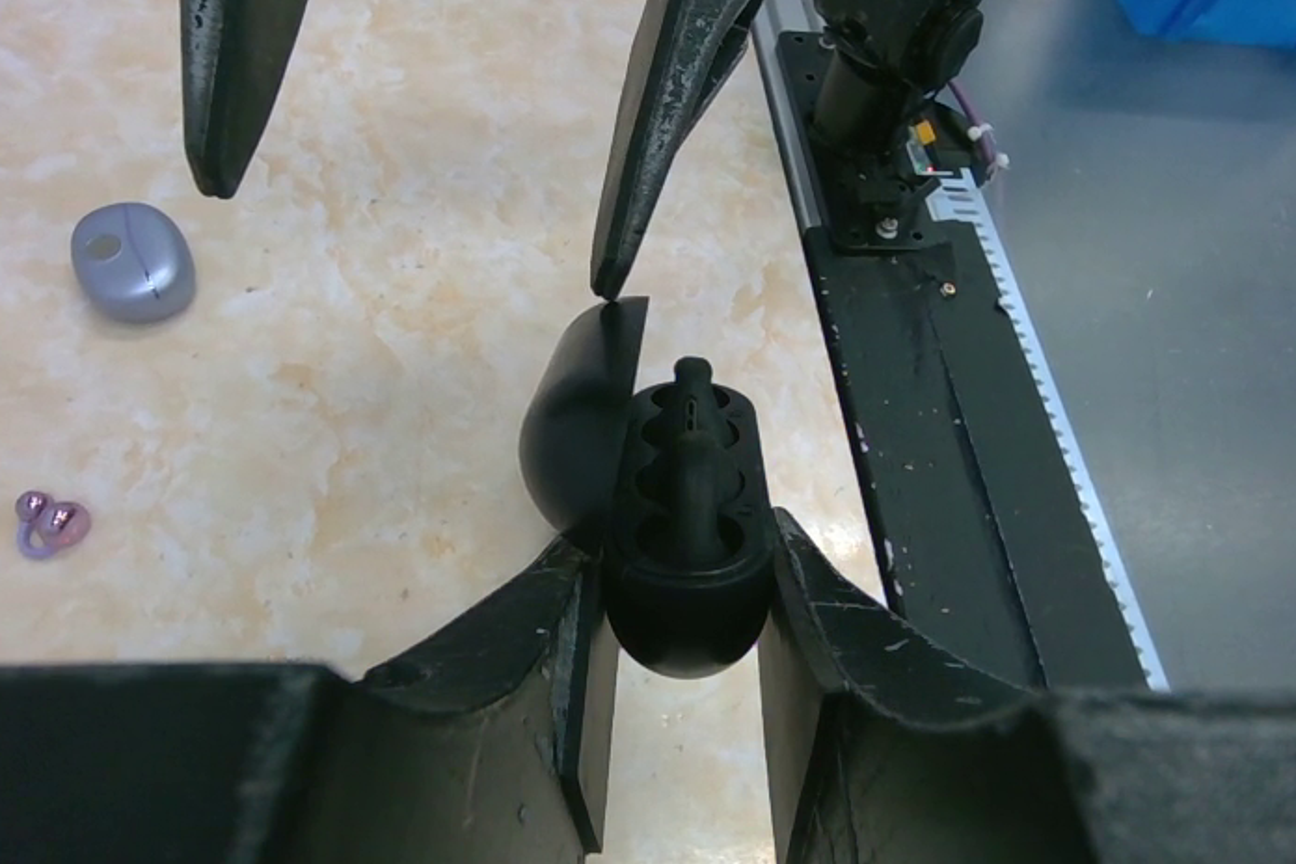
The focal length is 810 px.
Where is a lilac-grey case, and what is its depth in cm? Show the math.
Pixel: (131, 263)
Endpoints: (133, 203), (133, 323)
Apparent size = 323 − 203 = 120 px
Physical size ≈ 6.0 cm
Distance = focal length × physical size ÷ apparent size = 810 × 6.0 ÷ 120 = 40.5 cm
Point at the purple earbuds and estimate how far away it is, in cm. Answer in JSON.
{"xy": [51, 522], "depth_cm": 32.5}
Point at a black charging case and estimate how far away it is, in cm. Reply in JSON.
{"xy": [688, 555], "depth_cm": 10.5}
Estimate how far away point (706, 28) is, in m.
0.123
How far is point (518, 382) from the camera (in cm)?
40.9
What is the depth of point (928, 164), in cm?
55.3
